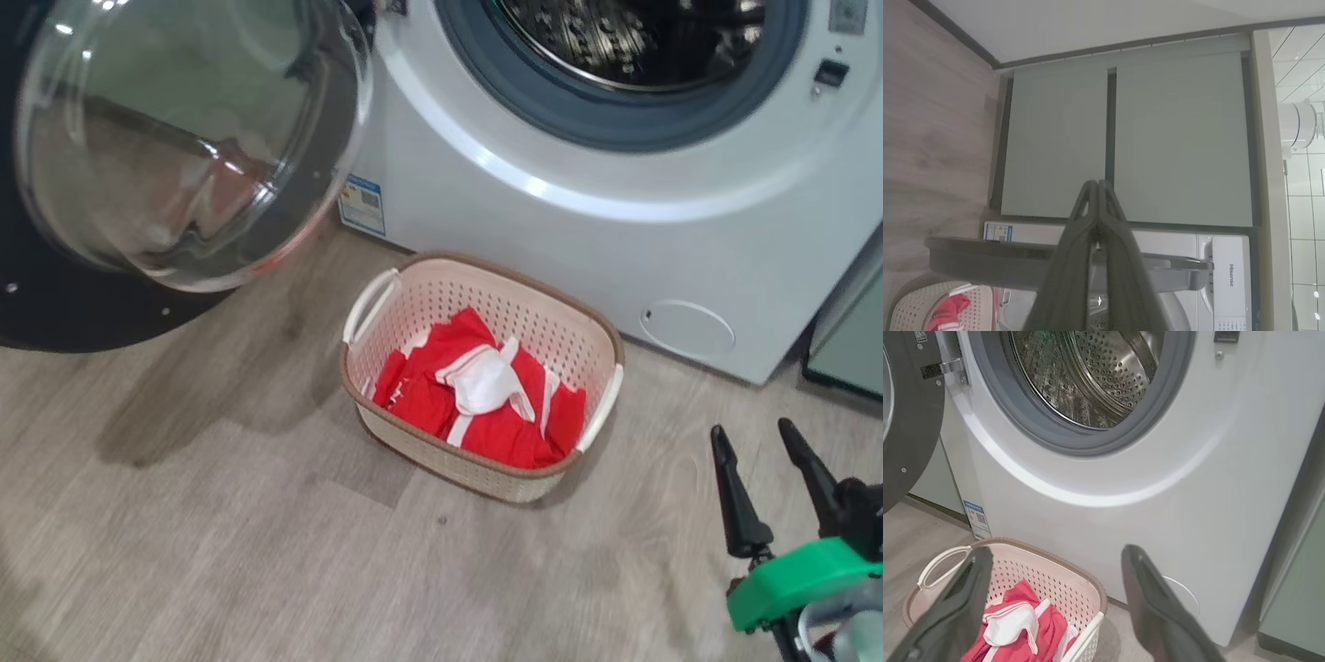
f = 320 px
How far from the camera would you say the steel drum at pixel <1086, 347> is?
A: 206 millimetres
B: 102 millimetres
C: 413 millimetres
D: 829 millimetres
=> D
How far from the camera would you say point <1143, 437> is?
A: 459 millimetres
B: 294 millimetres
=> A
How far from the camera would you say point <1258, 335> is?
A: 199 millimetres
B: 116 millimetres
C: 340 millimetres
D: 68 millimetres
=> C
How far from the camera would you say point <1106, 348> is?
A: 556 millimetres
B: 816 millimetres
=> B
